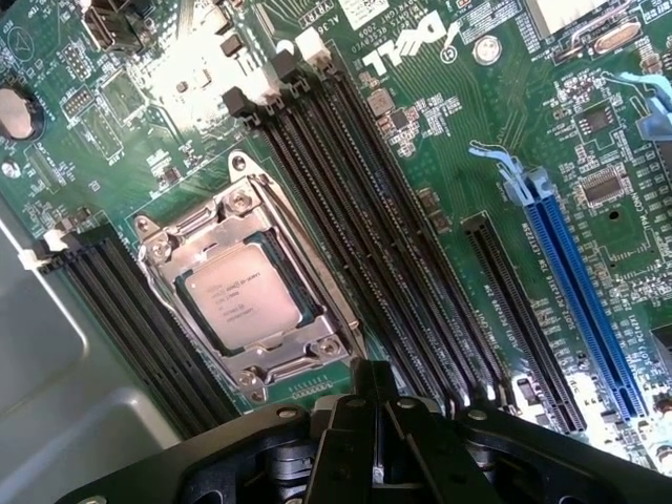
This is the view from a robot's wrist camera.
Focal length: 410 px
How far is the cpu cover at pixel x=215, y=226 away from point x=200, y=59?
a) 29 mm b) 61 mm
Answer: b
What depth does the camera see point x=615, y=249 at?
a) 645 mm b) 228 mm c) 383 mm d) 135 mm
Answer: d
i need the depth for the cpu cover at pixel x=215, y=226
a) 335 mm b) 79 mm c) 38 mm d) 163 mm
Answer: d
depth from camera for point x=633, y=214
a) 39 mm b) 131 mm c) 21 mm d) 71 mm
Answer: b
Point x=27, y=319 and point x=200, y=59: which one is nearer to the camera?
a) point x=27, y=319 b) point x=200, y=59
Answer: b
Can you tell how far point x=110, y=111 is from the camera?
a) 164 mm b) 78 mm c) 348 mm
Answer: a
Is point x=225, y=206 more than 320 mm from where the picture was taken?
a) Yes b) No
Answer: b
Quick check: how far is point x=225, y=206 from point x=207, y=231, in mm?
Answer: 13 mm
